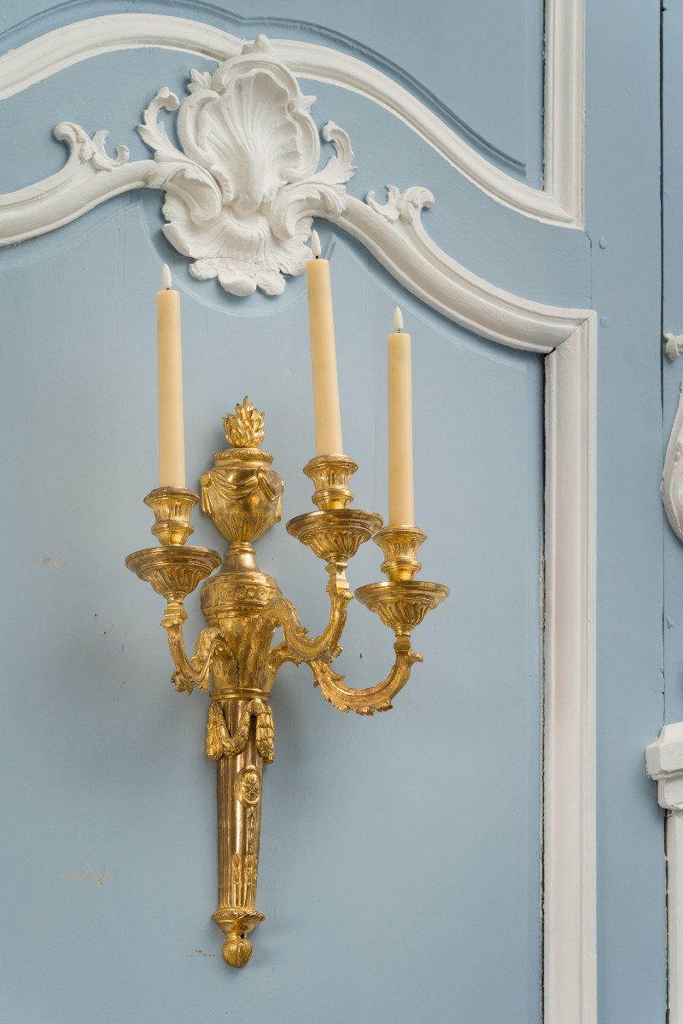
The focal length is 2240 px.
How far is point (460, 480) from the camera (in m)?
2.38
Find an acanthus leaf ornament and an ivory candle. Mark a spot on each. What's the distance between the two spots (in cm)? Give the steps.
Acanthus leaf ornament: pixel (245, 171), depth ≈ 231.8 cm
Ivory candle: pixel (323, 352), depth ≈ 218.5 cm
Offset across the image ≈ 21.3 cm
Depth offset = 231.8 - 218.5 = 13.3 cm
Distance = √(offset across the image² + depth offset²) = √(21.3² + 13.3²) = 25.1 cm
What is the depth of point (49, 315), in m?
2.24
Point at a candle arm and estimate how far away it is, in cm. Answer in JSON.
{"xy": [370, 692], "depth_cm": 218.1}
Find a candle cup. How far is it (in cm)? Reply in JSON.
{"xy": [171, 513], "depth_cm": 211.3}
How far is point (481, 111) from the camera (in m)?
2.48
